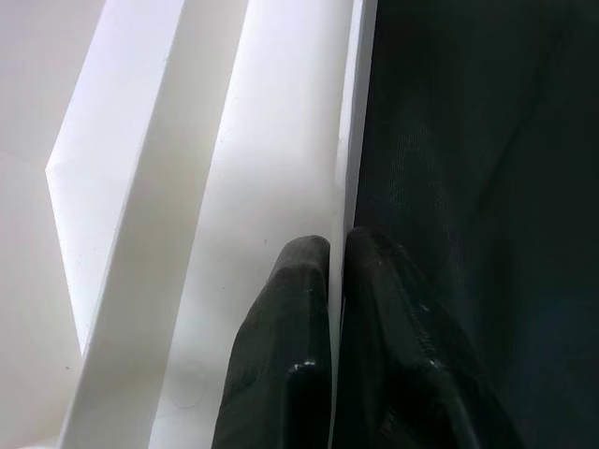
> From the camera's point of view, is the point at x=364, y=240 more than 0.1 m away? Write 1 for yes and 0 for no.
0
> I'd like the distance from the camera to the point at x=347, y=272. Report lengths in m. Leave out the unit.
0.080
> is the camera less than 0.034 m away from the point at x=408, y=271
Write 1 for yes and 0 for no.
0
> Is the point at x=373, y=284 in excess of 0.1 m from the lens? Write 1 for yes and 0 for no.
0
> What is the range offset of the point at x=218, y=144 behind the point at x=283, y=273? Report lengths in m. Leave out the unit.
0.105
